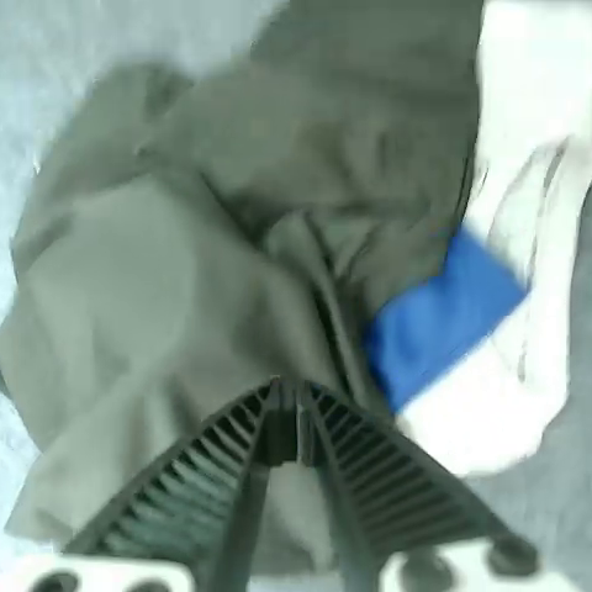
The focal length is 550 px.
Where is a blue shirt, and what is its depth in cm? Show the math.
Pixel: (442, 315)
Edges: (377, 381), (498, 258)
Span in the image = sqrt((498 - 377)**2 + (381 - 258)**2) = 173 px
Physical span ~ 7.8 cm
Distance from the camera = focal length * physical span / span in the image = 550 * 7.8 / 173 = 24.8 cm
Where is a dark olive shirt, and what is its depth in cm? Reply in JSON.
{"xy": [181, 247], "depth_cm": 23.3}
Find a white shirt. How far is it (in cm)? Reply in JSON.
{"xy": [539, 149], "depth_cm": 25.4}
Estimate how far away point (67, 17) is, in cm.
31.9
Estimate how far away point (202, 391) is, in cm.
21.1
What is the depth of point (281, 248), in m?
0.252
